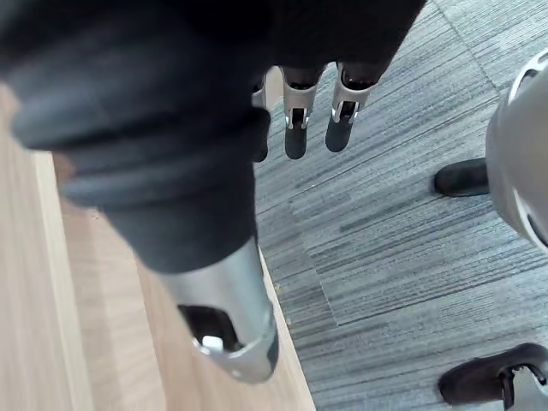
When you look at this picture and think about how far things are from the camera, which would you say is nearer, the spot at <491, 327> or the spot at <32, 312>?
The spot at <32, 312>.
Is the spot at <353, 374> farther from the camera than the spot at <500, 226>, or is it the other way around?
The spot at <353, 374>.
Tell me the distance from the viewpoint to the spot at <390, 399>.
20.3 inches.
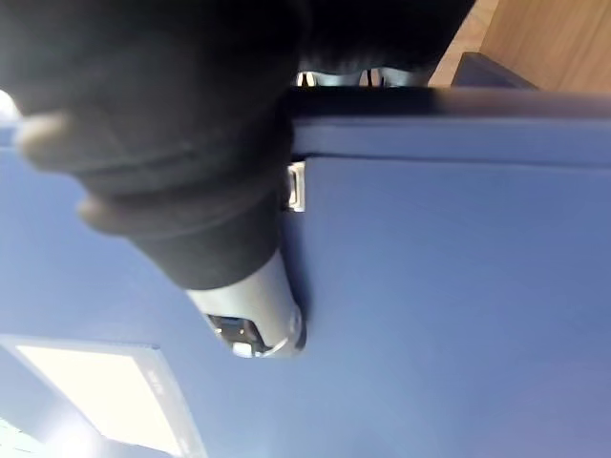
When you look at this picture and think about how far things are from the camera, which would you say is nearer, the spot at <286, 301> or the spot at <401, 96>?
The spot at <401, 96>.
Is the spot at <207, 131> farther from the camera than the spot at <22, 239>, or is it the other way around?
The spot at <22, 239>.
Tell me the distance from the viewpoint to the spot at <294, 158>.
2.8 inches.
